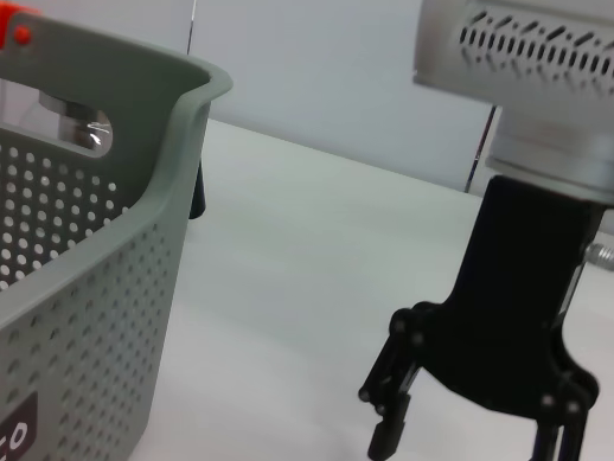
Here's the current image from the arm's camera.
The surface at (459, 203) is how far from the camera, in mm? 809mm
dist the surface at (20, 12) to the surface at (459, 203), in mm? 556mm
At what distance from the camera does the surface at (554, 301) appear, in mm? 288mm
